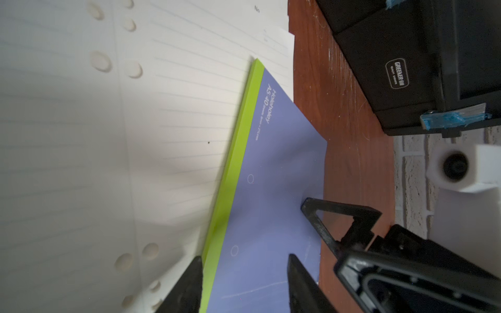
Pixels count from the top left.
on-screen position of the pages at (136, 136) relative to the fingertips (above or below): Above.
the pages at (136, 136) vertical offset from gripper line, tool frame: Up by 6 cm.
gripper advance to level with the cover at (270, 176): 7 cm.
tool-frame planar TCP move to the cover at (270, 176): Right by 2 cm / up by 1 cm.
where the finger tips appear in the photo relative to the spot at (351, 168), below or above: Below.
